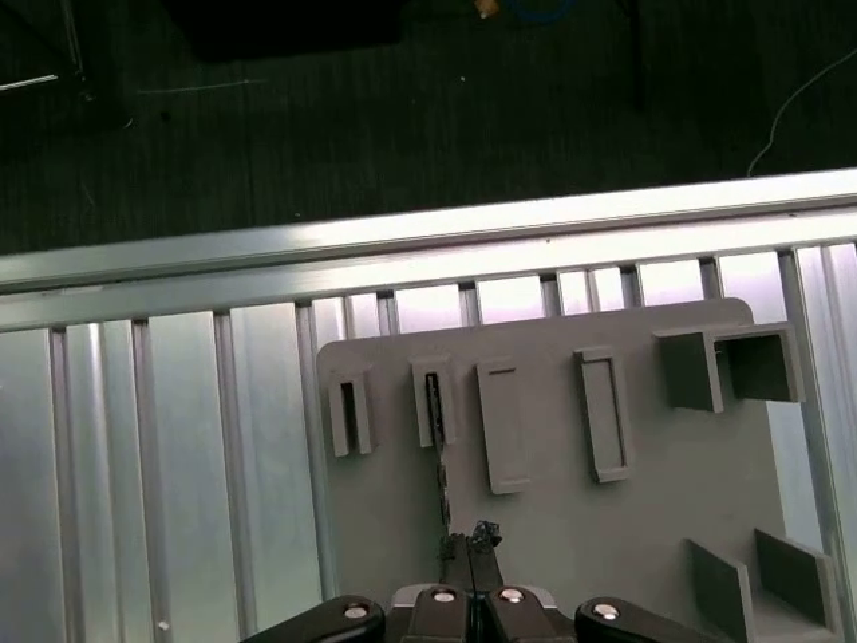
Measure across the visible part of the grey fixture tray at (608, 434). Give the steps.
Physical size ≈ 20.7 cm
Edges: (332, 514), (775, 470)
Size in pixels = √((775 − 332)² + (514 − 470)²) = 445 px
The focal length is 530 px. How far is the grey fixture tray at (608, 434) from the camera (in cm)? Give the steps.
Depth = focal length × physical size ÷ size in pixels = 530 × 20.7 ÷ 445 = 24.7 cm
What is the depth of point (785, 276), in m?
0.261
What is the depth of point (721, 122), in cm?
110.5
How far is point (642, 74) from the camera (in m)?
1.070
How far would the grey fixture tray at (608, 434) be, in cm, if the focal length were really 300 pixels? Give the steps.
Depth = focal length × physical size ÷ size in pixels = 300 × 20.7 ÷ 445 = 14.0 cm
